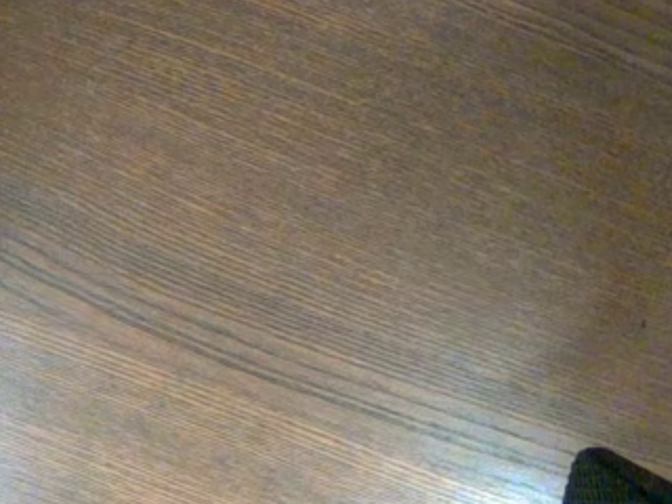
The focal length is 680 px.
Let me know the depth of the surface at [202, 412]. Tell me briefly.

Roughly 11.3in from the viewpoint.

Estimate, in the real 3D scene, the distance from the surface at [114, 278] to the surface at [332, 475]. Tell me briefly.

The distance is about 5.0in.

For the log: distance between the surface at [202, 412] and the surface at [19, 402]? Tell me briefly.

roughly 3.2in

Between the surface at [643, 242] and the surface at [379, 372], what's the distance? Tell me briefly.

It comes to 4.5in.

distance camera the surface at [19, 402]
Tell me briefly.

The surface at [19, 402] sits about 11.1in away.

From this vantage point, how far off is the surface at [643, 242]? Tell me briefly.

Close to 11.0in.

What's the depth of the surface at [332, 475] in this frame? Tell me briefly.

Roughly 11.7in.

